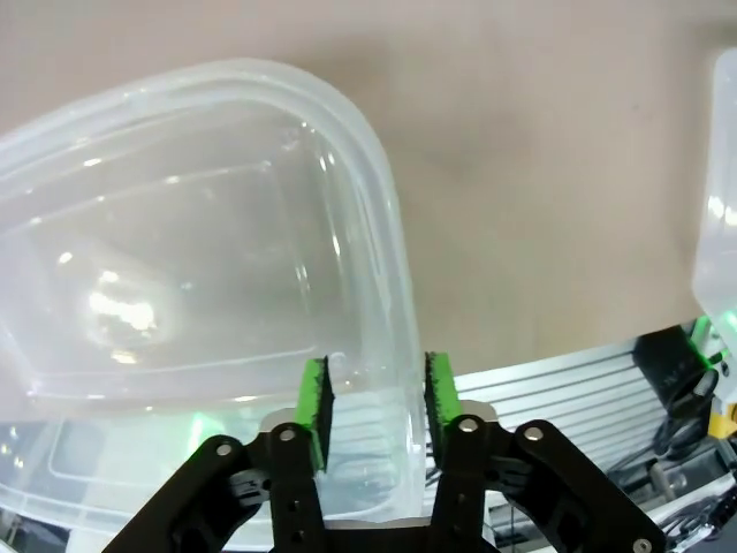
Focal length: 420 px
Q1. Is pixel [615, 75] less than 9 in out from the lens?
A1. yes

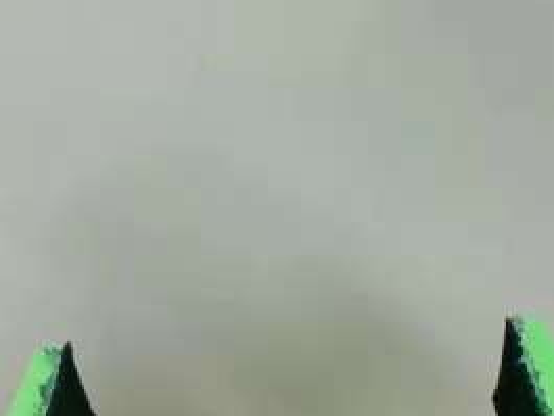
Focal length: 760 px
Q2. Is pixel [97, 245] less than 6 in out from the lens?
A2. no

